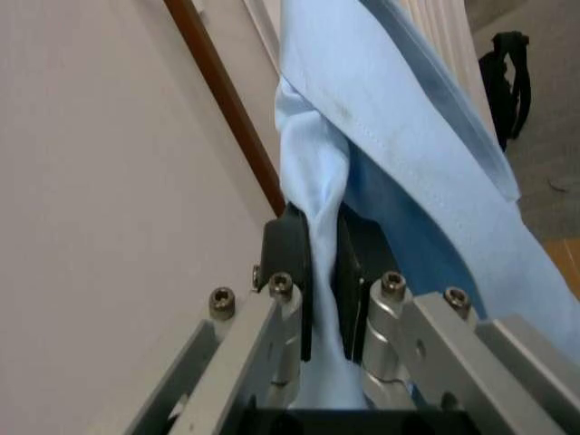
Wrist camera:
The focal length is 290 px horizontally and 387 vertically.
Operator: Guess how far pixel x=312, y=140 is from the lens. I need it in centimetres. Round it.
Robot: 14
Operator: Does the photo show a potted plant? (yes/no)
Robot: No.
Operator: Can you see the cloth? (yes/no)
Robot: Yes.
